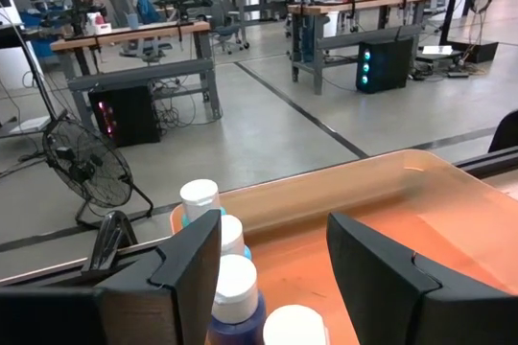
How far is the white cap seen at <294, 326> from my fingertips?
about 49 millimetres
